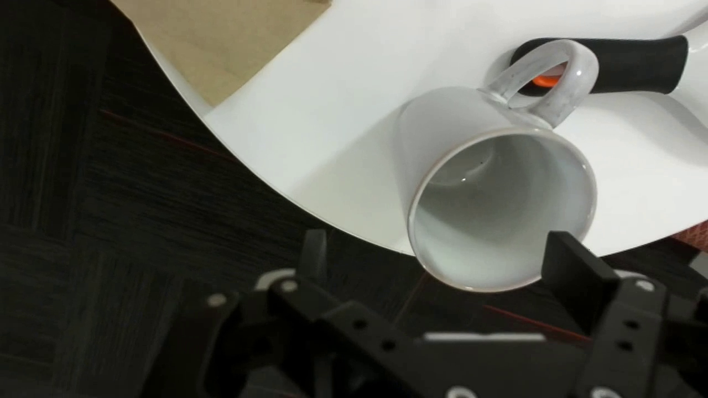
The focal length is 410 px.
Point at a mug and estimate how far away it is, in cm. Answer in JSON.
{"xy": [495, 177], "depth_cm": 28.9}
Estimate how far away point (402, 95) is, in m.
0.290
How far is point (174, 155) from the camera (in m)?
1.051
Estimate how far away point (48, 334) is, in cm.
132.5
